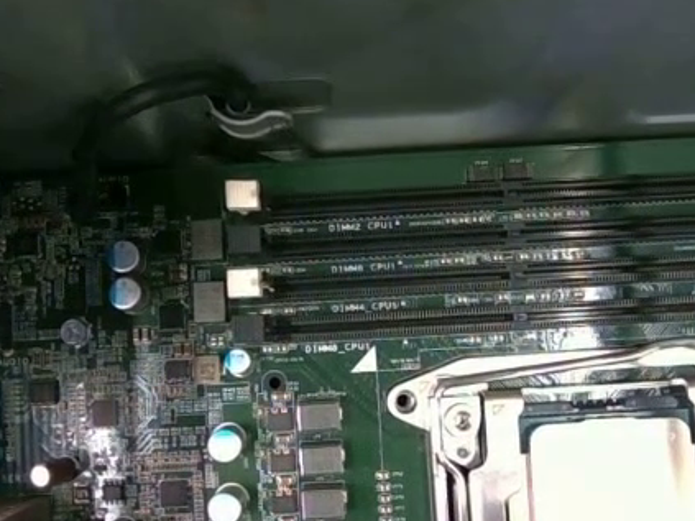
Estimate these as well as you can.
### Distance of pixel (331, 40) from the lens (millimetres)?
121 mm.

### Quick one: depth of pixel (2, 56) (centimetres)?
11.1 cm.

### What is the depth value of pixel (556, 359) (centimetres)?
16.1 cm.

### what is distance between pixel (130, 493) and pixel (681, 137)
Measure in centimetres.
16.8 cm.

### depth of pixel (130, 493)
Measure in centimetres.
15.5 cm.

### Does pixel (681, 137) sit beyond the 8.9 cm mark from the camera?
Yes.

